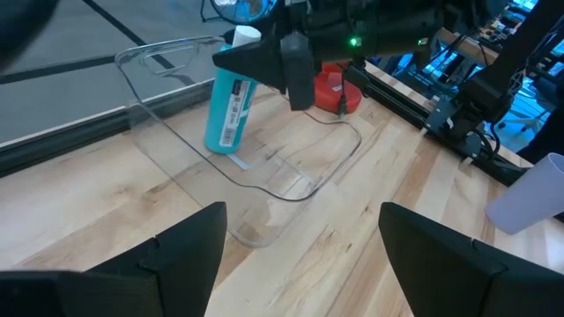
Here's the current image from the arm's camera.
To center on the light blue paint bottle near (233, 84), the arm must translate left.
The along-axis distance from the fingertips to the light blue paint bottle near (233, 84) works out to 22.9 centimeters.
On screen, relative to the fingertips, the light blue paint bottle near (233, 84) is higher.
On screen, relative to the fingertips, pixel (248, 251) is lower.
